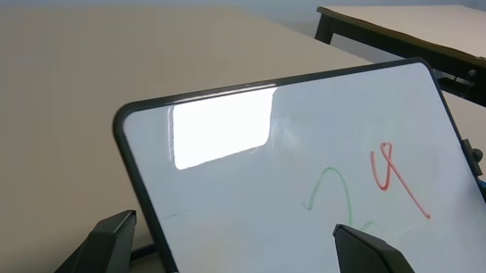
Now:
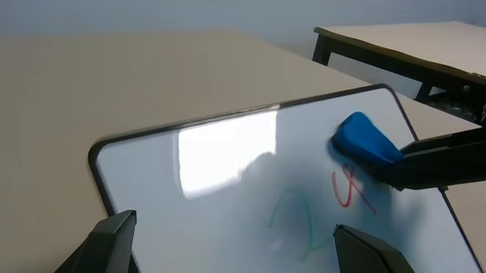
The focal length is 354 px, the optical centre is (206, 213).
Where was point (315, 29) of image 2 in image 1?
[318, 9]
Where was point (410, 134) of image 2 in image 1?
[446, 114]
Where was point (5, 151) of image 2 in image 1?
[0, 123]
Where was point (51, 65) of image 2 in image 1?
[45, 34]
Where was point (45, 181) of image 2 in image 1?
[45, 157]
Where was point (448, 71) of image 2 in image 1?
[454, 56]
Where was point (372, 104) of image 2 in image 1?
[408, 80]
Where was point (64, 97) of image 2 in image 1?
[62, 68]
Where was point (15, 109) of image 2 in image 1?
[9, 79]
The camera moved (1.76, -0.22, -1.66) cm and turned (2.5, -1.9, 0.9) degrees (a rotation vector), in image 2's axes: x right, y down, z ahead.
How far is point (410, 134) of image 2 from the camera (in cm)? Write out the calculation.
In image 1: (446, 114)
Lens distortion: small
With the camera's turn undone = (446, 114) rotated by (-2.5, 1.9, -0.9) degrees = (459, 124)
Parallax in x = 459 - 410 = 49 px
Pixels from centre = 459 - 206 = 253 px
Depth = (focal length * move right - pixels from centre * move ahead) / parallax = (354 * 1.76 - 253 * (-1.66)) / 49 = (623.04 - (-419.98)) / 49 = 1043.02 / 49 = 21.3 cm
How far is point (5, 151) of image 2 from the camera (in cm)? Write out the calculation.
In image 1: (0, 123)
Lens distortion: small
With the camera's turn undone = (0, 123) rotated by (-2.5, 1.9, -0.9) degrees = (16, 144)
Parallax in x = 16 - 5 = 11 px
Pixels from centre = 16 - 206 = -190 px
Depth = (focal length * move right - pixels from centre * move ahead) / parallax = (354 * 1.76 - (-190) * (-1.66)) / 11 = (623.04 - 315.4) / 11 = 307.64 / 11 = 28.0 cm
